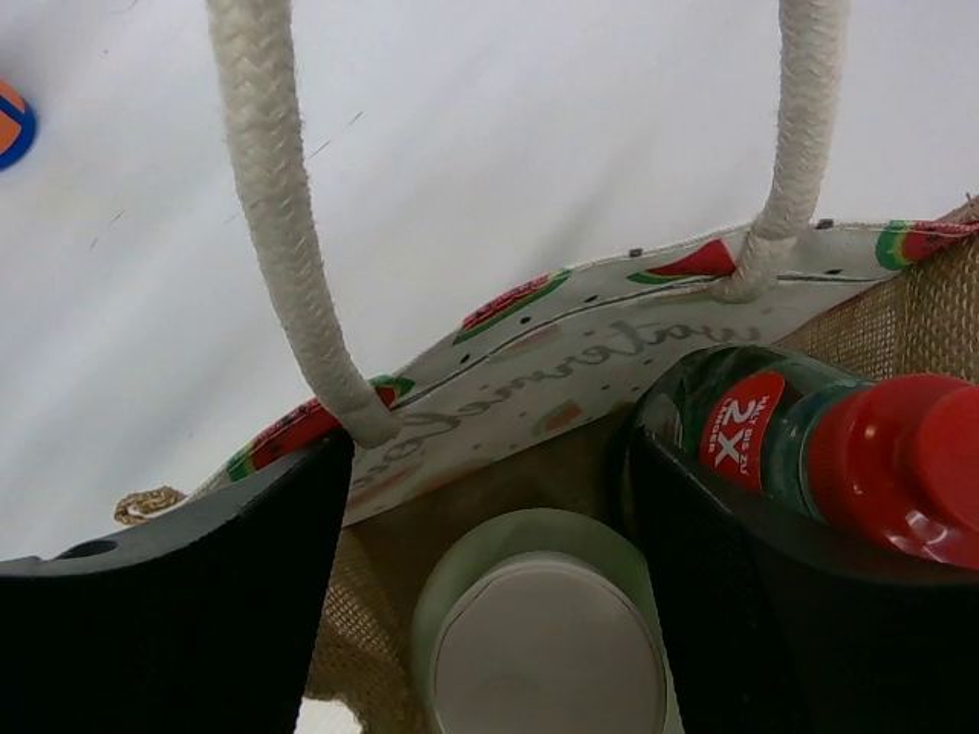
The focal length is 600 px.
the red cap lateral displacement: Right by 0.059 m
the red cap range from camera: 0.086 m
